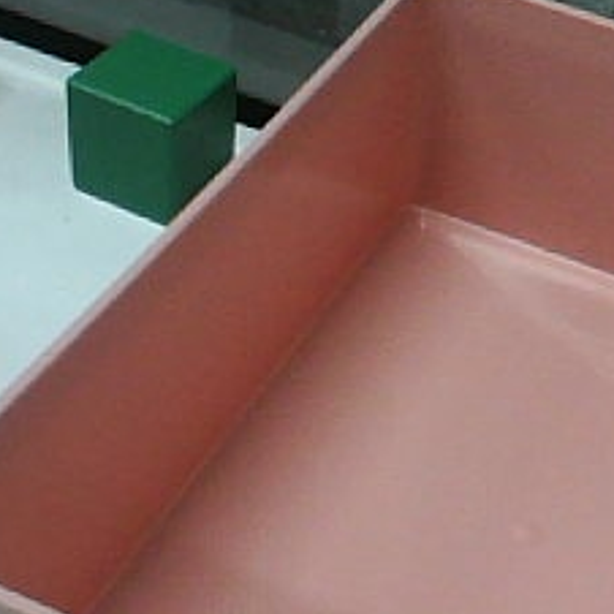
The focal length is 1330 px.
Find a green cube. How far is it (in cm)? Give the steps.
Pixel: (150, 104)
Endpoints: (119, 204), (174, 45)
Size in pixels = √((174 − 119)² + (204 − 45)²) = 168 px
True size ≈ 6.6 cm
Depth = focal length × true size / size in pixels = 1330 × 6.6 / 168 = 52.2 cm
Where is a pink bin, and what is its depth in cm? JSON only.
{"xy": [574, 398], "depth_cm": 49.1}
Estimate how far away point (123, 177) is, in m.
0.529
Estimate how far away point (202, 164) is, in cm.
53.4
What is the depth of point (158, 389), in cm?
39.3
